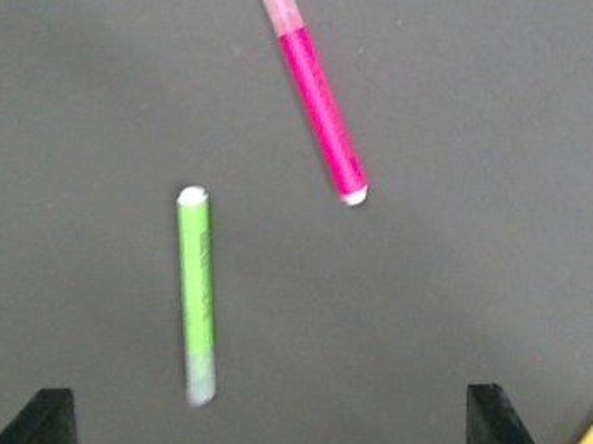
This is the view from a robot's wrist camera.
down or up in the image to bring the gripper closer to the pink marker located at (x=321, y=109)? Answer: up
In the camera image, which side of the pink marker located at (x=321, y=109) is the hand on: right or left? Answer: left
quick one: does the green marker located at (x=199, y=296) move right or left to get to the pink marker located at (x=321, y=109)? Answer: right
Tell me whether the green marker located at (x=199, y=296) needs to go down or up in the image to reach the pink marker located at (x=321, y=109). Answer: up
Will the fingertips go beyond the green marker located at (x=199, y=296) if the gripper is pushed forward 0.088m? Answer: No
